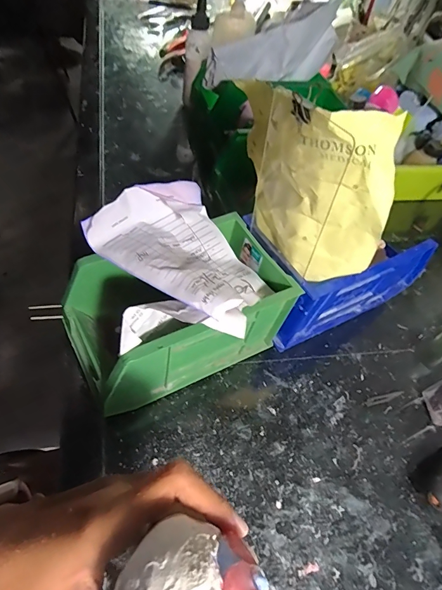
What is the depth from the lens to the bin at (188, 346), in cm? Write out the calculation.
Opposite edges: (85, 379), (297, 284)
Real size parallel to the image plane ≈ 19.9 cm
Size in the image = √((297 - 85)² + (379 - 284)²) = 232 px
Focal length ≈ 360 px
Depth = focal length · real size / size in the image = 360 · 19.9 / 232 = 30.9 cm
